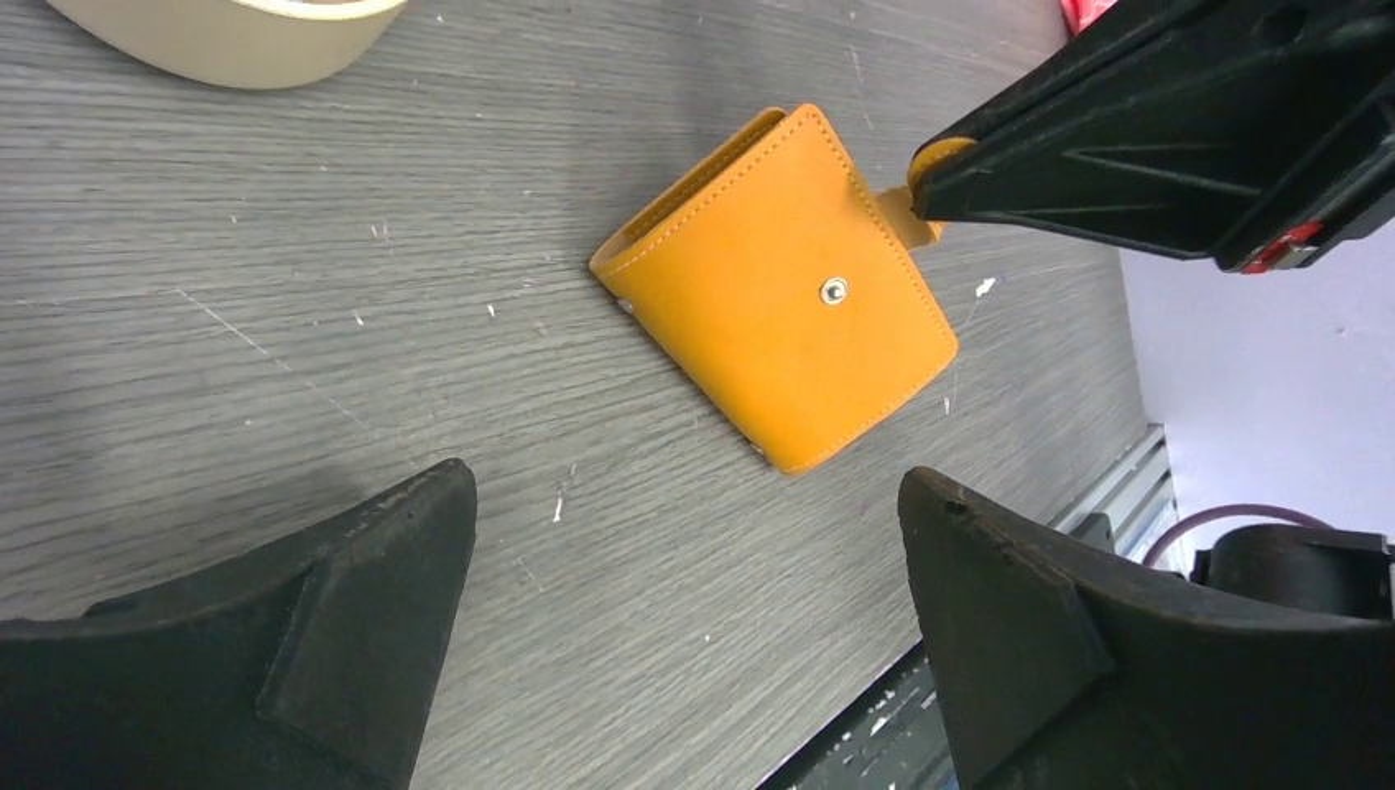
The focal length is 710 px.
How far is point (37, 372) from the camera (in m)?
0.126
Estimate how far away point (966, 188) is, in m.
0.184
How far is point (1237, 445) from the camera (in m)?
0.601
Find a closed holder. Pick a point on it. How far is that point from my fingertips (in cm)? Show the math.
Where the fingertips would meet: pixel (685, 485), depth ≈ 14.9 cm
Closed holder: pixel (773, 282), depth ≈ 20.5 cm
Forward = object depth − fingertip depth = 20.5 − 14.9 = 5.6 cm
Right of the fingertips ≈ 2.5 cm
Down from the fingertips ≈ -5.2 cm
Distance = √(forward² + right² + down²) = √(5.6² + 2.5² + (-5.2)²) = 8.0 cm
